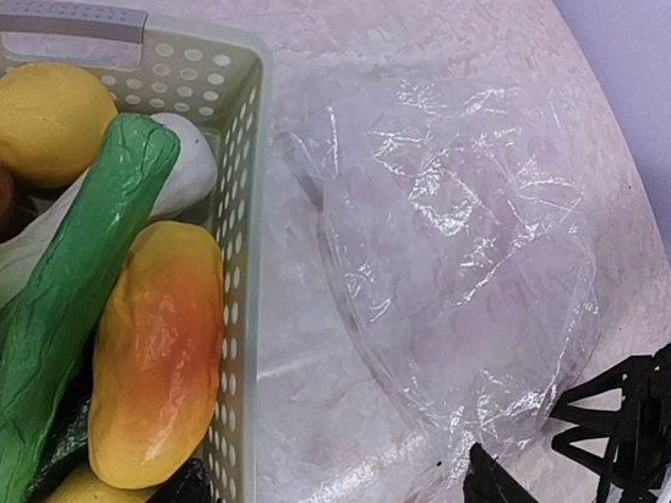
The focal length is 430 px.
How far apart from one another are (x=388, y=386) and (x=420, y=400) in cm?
2.9

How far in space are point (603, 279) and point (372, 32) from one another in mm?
348

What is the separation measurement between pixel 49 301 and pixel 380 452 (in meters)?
0.22

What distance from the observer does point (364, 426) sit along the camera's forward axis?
0.857 ft

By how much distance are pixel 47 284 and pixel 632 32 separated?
0.76 metres

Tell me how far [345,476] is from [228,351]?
13.4cm

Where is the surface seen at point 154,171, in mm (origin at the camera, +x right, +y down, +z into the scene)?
(-63, -28, 140)

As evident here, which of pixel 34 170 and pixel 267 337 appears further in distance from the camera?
pixel 267 337

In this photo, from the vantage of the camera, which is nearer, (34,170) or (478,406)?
(34,170)

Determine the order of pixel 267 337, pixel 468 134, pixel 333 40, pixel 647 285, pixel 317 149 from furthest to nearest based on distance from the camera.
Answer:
pixel 647 285
pixel 468 134
pixel 333 40
pixel 317 149
pixel 267 337

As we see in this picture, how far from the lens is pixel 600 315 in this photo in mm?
397

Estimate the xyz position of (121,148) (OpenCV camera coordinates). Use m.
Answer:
(-0.073, -0.036, 0.133)

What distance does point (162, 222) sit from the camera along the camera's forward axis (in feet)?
0.62

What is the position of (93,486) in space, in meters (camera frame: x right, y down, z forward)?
(-0.105, 0.101, 0.147)

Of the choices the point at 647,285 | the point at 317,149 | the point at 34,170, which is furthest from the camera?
the point at 647,285

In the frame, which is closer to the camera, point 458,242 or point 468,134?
point 458,242

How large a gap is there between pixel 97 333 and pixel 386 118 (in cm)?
25.4

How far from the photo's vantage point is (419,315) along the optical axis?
296mm

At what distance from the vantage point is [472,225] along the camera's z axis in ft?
1.10

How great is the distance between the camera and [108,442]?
0.14 m

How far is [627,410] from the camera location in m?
0.24

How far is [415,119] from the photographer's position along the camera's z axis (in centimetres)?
33.5

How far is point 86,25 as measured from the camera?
0.16 metres
